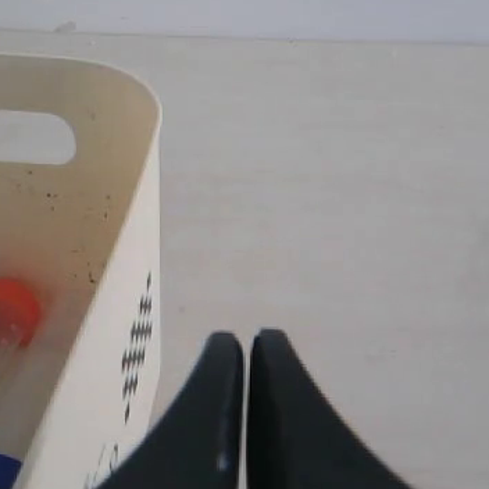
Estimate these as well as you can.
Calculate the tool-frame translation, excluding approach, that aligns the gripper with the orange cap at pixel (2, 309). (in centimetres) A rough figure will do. You'd move 12 centimetres left and 10 centimetres down.
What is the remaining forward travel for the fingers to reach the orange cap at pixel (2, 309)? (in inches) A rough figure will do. Close to 8 inches.
